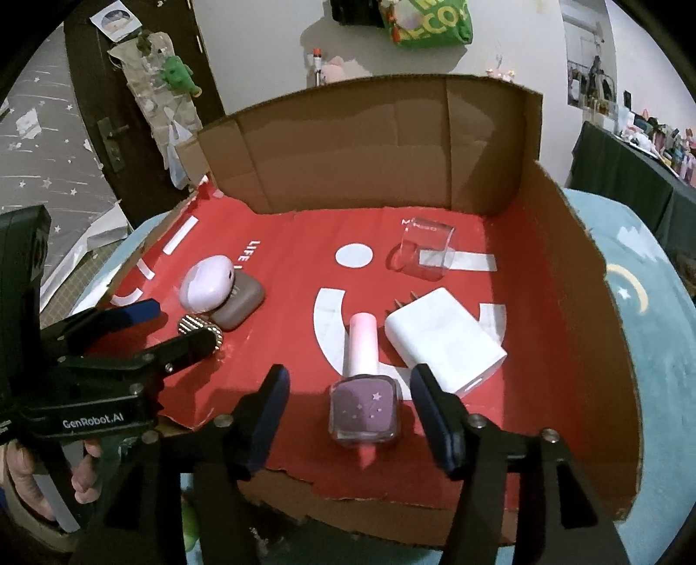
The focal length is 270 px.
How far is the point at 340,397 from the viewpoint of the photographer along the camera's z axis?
0.127 meters

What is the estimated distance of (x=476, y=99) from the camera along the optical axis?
0.500 feet

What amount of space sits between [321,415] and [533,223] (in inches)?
8.17

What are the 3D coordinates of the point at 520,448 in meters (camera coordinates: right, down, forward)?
(0.056, 0.048, 0.063)

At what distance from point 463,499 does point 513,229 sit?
0.223 metres

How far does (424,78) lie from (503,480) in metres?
0.251

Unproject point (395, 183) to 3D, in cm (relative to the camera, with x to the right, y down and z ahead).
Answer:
(4.6, -11.6, 24.1)

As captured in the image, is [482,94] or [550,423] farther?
[482,94]

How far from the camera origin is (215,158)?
0.260m

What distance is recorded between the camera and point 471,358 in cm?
12.1

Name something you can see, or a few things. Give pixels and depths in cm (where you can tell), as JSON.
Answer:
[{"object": "white charger", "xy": [446, 343], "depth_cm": 12.9}, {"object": "clear plastic cup", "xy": [426, 252]}, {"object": "purple nail polish bottle", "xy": [364, 411], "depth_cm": 12.0}]

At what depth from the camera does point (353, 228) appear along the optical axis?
25.2 cm

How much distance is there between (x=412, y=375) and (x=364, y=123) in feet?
0.699

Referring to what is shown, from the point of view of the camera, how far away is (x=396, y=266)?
0.211m

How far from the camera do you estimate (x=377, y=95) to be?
6.97 inches

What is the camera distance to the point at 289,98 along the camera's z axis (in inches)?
7.58

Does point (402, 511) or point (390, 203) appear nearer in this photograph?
point (402, 511)

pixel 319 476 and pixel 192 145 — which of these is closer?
pixel 319 476
